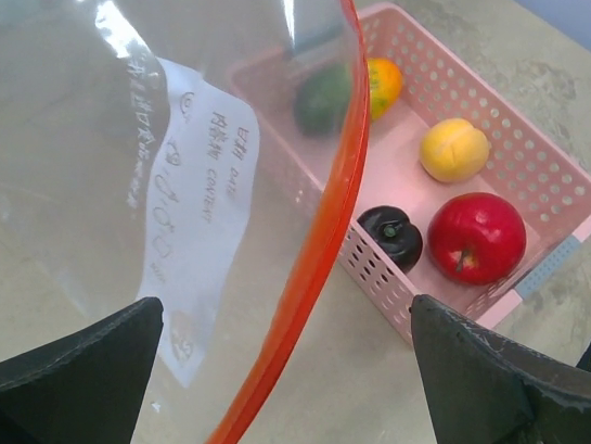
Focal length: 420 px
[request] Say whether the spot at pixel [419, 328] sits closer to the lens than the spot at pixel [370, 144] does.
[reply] yep
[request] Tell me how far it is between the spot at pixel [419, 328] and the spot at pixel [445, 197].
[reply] 313 millimetres
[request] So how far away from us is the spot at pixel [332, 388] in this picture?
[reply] 328 millimetres
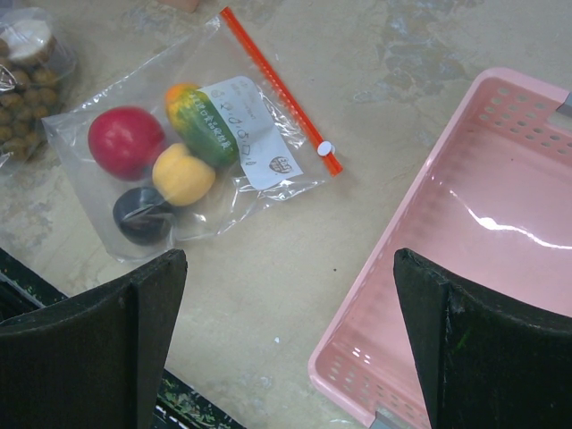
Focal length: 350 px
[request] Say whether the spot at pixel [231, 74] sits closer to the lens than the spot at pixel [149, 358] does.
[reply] nope
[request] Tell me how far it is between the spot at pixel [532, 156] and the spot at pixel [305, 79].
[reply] 246 millimetres
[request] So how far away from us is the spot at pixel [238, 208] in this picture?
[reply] 395 millimetres
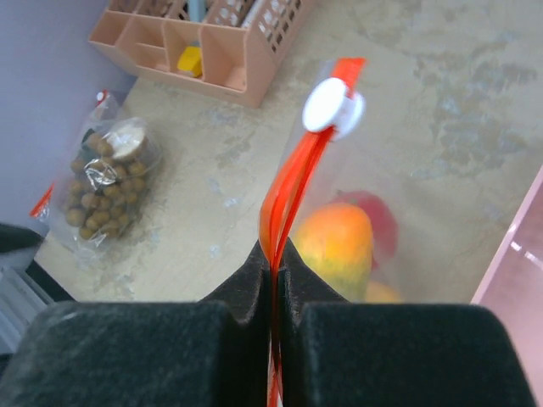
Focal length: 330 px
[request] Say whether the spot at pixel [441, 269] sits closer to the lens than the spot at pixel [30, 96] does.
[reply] yep
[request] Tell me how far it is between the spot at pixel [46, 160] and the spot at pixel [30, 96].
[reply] 113 millimetres
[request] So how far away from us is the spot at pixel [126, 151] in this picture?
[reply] 481 millimetres
